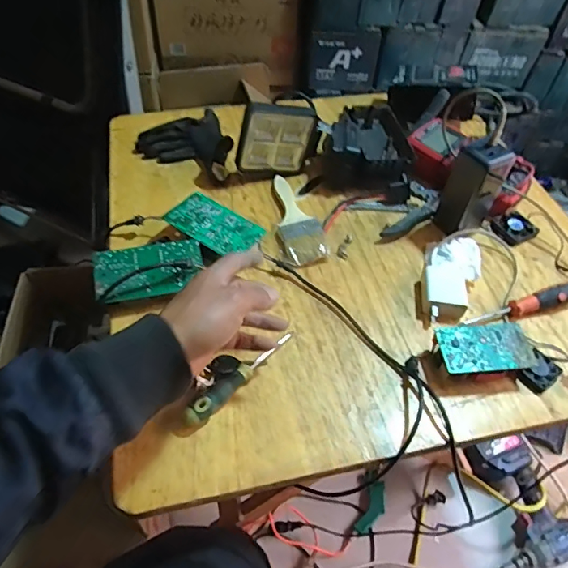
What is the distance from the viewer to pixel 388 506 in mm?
945

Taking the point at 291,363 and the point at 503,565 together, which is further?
the point at 503,565

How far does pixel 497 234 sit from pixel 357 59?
781mm

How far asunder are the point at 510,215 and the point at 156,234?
49.8 cm

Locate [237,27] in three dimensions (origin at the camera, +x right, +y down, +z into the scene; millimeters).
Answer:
(-121, -657, 1234)

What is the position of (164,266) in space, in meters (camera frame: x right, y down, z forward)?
(-0.142, -0.020, 0.569)

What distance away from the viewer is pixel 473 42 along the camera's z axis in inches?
49.33

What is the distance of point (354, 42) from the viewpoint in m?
1.22

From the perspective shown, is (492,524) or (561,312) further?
(492,524)

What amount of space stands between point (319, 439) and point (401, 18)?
111.7cm

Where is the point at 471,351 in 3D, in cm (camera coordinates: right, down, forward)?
(20.2, 7.2, 51.7)

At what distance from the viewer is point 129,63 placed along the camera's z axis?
32.98 inches

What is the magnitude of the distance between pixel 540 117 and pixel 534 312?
1079 mm

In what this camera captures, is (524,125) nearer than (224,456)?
No

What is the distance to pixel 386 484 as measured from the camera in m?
0.97

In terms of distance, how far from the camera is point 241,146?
692 mm

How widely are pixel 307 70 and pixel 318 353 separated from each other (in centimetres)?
98.5

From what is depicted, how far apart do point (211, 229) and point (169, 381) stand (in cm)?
28.2

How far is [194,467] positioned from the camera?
45.7cm

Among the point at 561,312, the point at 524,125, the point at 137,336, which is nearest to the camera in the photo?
the point at 137,336

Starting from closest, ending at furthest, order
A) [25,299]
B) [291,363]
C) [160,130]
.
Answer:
1. [291,363]
2. [160,130]
3. [25,299]

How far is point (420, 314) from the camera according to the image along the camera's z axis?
1.912ft

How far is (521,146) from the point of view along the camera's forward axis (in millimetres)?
1485
